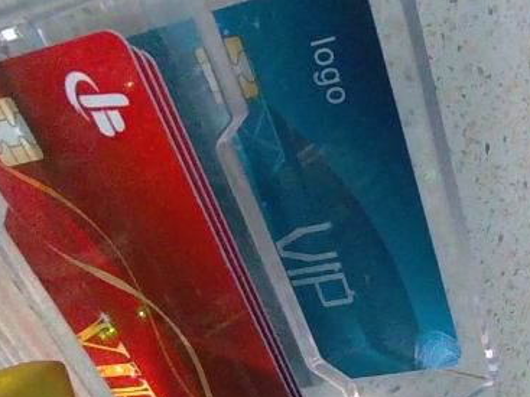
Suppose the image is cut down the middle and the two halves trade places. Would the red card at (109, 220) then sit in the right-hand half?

Yes

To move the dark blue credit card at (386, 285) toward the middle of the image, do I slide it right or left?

Left

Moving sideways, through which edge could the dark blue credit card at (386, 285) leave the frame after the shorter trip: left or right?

Right

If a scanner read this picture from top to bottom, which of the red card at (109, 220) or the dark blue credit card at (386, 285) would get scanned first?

The red card

